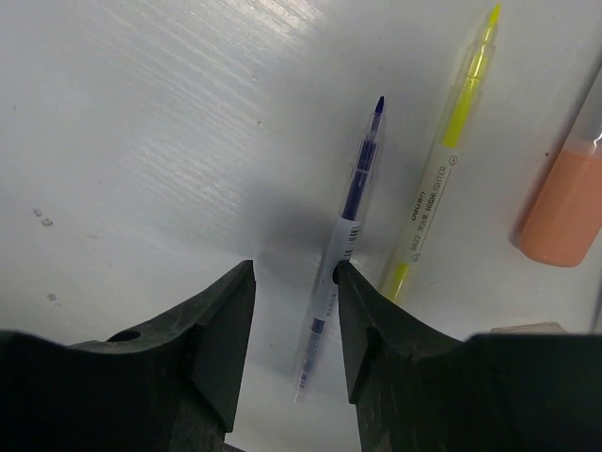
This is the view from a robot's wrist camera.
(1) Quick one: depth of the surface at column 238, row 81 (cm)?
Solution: 13.0 centimeters
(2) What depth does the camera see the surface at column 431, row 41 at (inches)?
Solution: 4.8 inches
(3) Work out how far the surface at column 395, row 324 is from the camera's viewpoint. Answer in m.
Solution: 0.084 meters
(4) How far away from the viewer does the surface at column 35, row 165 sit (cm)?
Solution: 14.4 centimeters
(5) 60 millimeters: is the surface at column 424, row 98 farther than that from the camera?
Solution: yes
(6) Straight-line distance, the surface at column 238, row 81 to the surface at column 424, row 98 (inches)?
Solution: 2.6 inches
